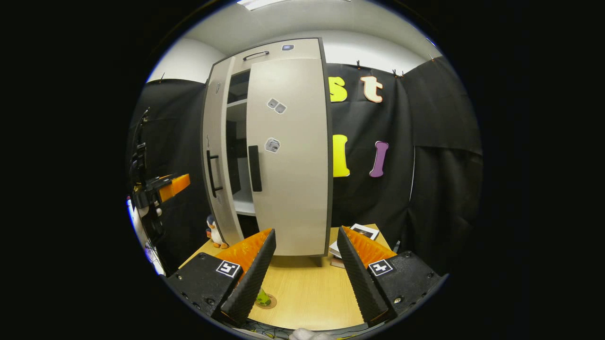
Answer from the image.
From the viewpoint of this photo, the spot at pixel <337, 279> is 452 millimeters away.
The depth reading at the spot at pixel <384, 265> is 63 millimeters.
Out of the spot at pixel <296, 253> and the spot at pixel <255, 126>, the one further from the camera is the spot at pixel <296, 253>.
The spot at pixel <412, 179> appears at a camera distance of 948 millimeters.
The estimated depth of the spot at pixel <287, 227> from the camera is 478 millimeters.
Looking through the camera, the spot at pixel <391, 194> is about 1015 millimeters away.
